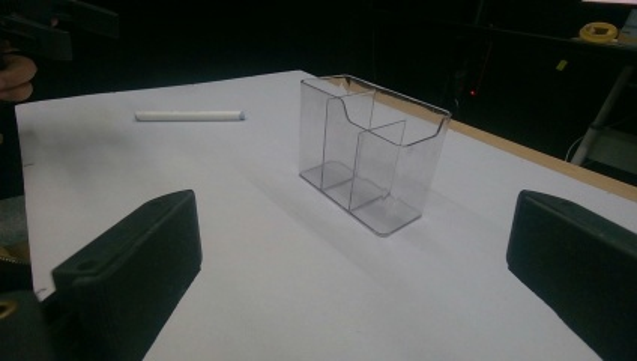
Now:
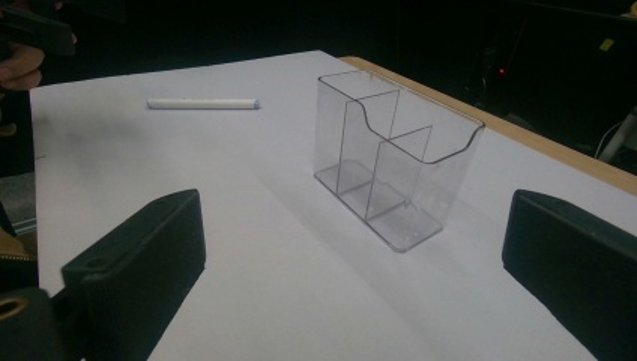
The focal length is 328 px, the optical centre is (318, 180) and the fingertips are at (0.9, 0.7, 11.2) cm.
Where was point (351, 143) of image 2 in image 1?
[333, 144]
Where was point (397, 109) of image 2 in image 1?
[374, 106]
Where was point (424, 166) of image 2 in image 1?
[401, 149]
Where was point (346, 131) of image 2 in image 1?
[328, 128]
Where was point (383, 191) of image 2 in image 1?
[364, 186]
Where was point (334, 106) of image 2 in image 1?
[316, 104]
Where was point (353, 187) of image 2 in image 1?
[336, 183]
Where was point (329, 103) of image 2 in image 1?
[312, 102]
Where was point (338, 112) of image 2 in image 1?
[321, 109]
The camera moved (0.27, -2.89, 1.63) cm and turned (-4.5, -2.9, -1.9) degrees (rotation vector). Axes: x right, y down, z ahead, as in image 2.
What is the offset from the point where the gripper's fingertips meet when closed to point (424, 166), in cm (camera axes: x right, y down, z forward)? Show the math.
Match in image 1: (401, 149)
Lens distortion: small
Corrected for the turn = (401, 149) rotated by (4.5, 2.9, 1.9) degrees = (421, 125)
Parallax in y = 125 - 166 = -41 px
Pixels from centre = 125 - 180 = -55 px
Depth = (focal length * move down - pixels from centre * move ahead) / parallax = (328 * (-2.89) - (-55) * 1.63) / (-41) = (-947.92 - (-89.65)) / (-41) = -858.27 / (-41) = 20.9 cm
Right of the camera = (x - centre x) * depth / focal length = (424 - 318) * 20.9 / 328 = 6.8 cm
Down from the camera = (y - centre y) * depth / focal length = (166 - 180) * 20.9 / 328 = -0.9 cm
Offset = (right, down, depth) - fingertips = (6.8, -0.9, 20.9) - (0.9, 0.7, 11.2) = (5.9, -1.6, 9.7) cm
Between the fingers? no
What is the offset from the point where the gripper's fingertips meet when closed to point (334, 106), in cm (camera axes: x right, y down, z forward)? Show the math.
Match in image 1: (316, 104)
Lens distortion: small
Corrected for the turn = (316, 104) rotated by (4.5, 2.9, 1.9) degrees = (336, 76)
Parallax in y = 76 - 106 = -30 px
Pixels from centre = 76 - 180 = -104 px
Depth = (focal length * move down - pixels from centre * move ahead) / parallax = (328 * (-2.89) - (-104) * 1.63) / (-30) = (-947.92 - (-169.52)) / (-30) = -778.4 / (-30) = 25.9 cm
Right of the camera = (x - centre x) * depth / focal length = (334 - 318) * 25.9 / 328 = 1.3 cm
Down from the camera = (y - centre y) * depth / focal length = (106 - 180) * 25.9 / 328 = -5.8 cm
Offset = (right, down, depth) - fingertips = (1.3, -5.8, 25.9) - (0.9, 0.7, 11.2) = (0.4, -6.5, 14.7) cm
Between the fingers? no
